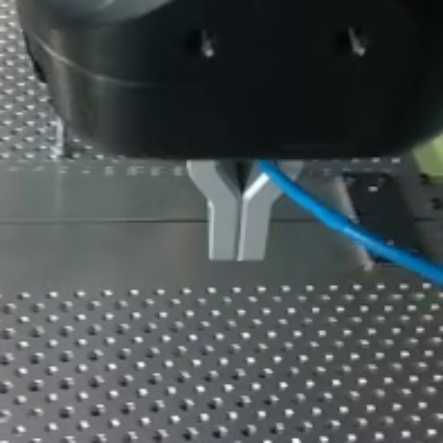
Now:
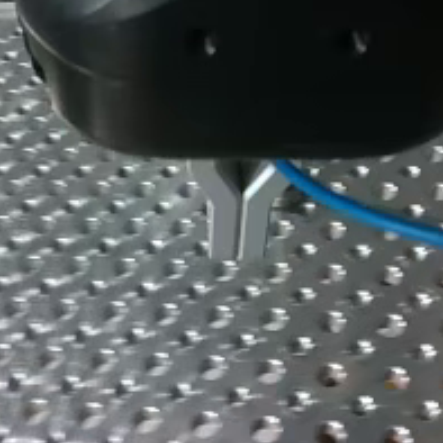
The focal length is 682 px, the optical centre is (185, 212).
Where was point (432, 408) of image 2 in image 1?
out of view
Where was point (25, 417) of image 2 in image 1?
out of view
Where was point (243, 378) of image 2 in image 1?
out of view
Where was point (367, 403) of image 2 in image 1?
out of view
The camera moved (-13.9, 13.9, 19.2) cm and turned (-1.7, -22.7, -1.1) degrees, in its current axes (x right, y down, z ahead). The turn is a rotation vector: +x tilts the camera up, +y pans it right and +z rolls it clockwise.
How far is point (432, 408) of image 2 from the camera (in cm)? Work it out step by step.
Match in image 1: out of view, so can't triangulate
Depth ≈ 21.8 cm
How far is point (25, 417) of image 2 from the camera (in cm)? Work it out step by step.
Match in image 1: out of view, so can't triangulate
Depth ≈ 23.9 cm
